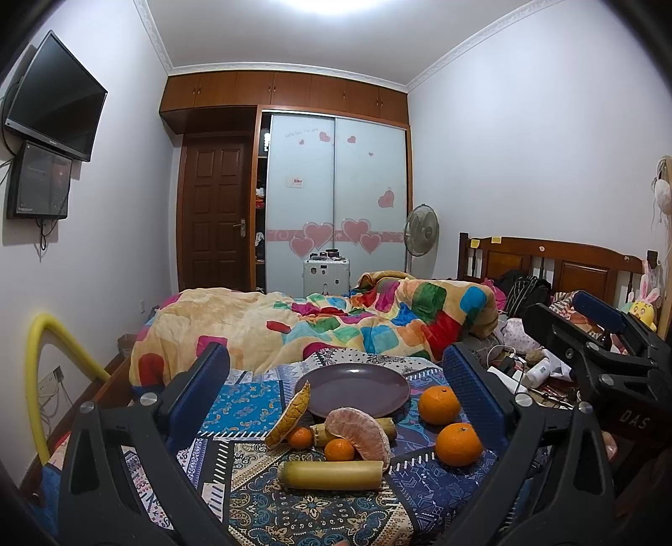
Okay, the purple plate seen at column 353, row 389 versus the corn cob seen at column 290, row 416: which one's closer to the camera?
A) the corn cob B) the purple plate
A
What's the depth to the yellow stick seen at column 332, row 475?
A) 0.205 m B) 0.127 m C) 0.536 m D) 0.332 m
A
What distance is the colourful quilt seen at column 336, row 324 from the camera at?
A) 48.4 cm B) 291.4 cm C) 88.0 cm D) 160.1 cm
C
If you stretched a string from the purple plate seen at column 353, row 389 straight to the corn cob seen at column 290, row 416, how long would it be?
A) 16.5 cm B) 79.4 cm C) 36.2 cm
A
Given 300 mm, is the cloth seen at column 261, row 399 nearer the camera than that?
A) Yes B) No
B
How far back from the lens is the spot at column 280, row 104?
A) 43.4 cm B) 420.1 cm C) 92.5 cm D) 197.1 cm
D
